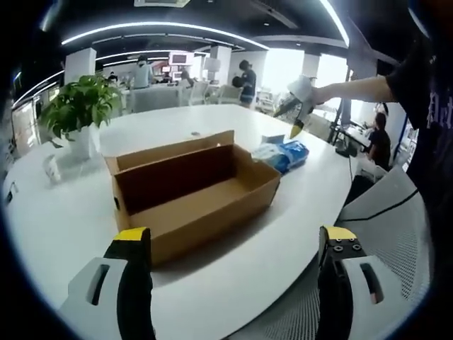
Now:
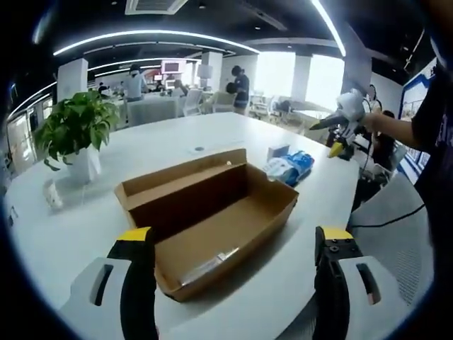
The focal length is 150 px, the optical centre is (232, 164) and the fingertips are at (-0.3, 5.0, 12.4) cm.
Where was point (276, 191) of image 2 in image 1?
[259, 172]
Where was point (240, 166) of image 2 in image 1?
[226, 146]
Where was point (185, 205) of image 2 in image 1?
[169, 176]
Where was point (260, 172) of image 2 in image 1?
[245, 152]
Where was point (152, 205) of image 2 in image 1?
[137, 172]
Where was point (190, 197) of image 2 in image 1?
[173, 169]
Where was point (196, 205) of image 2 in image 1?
[179, 179]
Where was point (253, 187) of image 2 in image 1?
[238, 168]
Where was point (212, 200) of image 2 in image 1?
[196, 176]
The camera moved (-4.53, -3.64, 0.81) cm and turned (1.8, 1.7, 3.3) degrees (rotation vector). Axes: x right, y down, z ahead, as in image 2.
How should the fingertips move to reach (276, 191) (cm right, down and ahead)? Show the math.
Same point in image 1: (259, 172)
Lens distortion: too large to triangulate
Depth ~ 32.3 cm
Right of the camera ~ 9.7 cm
Down from the camera ~ 6.0 cm
From the fingertips = (right, down, depth) - fingertips = (9.7, 6.0, 32.3) - (-0.3, 5.0, 12.4) = (10.0, 1.0, 19.9) cm
Between the fingers? no
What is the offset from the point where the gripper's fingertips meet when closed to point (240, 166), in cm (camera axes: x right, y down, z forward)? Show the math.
Same point in image 1: (226, 146)
Lens distortion: small
Corrected for the turn = (226, 146) rotated by (-1.8, -1.7, -3.3) degrees = (221, 151)
Shift in x = 221 - 240 = -19 px
Pixels from centre = 221 - 232 = -11 px
Depth = (focal length * move right - pixels from centre * move ahead) / shift = (150 * (-4.53) - (-11) * 0.81) / (-19) = (-679.5 - (-8.91)) / (-19) = -670.59 / (-19) = 35.3 cm
Right of the camera ~ 1.7 cm
Down from the camera ~ 0.5 cm
From the fingertips = (right, down, depth) - fingertips = (1.7, 0.5, 35.3) - (-0.3, 5.0, 12.4) = (2.0, -4.5, 22.9) cm
Between the fingers? no
